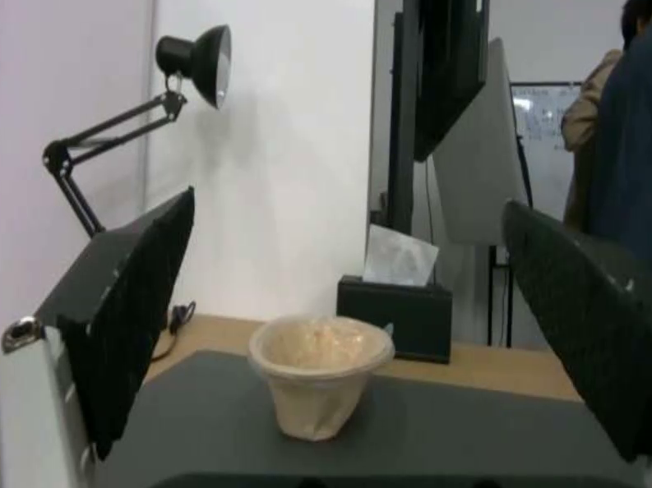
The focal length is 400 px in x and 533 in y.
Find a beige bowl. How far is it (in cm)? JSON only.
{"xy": [323, 398], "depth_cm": 38.1}
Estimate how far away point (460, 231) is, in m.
2.145
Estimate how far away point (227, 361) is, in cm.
60.6
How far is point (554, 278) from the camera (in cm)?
10.3
